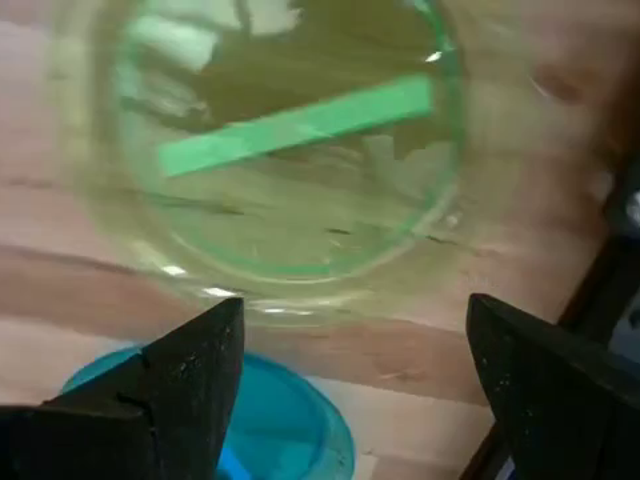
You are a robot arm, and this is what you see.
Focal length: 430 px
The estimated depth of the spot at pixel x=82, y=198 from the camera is 17.4 cm.
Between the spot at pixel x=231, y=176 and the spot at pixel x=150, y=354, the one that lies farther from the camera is the spot at pixel x=231, y=176.
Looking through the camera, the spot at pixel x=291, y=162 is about 16.5 cm away.
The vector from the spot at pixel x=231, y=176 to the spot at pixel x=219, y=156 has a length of 0.9 cm.
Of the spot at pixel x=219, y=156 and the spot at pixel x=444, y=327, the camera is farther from the spot at pixel x=444, y=327.
